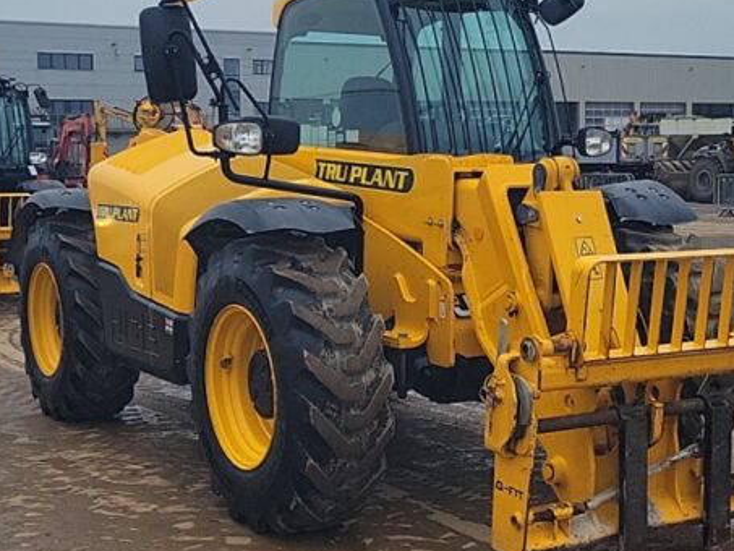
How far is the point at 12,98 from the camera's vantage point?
1424 centimetres

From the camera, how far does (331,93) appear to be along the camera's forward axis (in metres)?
6.02

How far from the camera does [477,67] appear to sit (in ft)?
19.1

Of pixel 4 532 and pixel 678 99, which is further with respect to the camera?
pixel 678 99

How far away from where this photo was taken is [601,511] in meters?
4.66

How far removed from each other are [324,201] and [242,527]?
1.46m

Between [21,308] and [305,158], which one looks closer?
[305,158]

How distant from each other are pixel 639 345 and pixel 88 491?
2846 mm

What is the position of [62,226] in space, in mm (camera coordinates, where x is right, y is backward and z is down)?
(-1889, -7913, -307)

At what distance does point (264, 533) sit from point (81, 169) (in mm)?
19997

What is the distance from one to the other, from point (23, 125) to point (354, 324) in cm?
1023

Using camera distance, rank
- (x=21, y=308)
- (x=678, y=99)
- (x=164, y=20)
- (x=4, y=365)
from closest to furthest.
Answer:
(x=164, y=20) < (x=21, y=308) < (x=4, y=365) < (x=678, y=99)

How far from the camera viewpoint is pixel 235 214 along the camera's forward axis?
17.3 ft

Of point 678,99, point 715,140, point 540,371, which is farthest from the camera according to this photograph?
point 678,99

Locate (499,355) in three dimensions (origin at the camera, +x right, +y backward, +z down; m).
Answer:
(0.47, -4.48, 0.29)

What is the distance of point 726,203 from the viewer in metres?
28.4

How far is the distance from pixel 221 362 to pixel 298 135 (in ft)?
3.47

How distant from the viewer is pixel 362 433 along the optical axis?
4.79 metres

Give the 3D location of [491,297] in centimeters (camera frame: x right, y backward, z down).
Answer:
(51, -515, 9)

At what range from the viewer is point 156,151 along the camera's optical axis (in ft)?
24.6

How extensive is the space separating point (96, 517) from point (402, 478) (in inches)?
58.4

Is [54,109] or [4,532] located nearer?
[4,532]

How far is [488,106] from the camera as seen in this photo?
229 inches
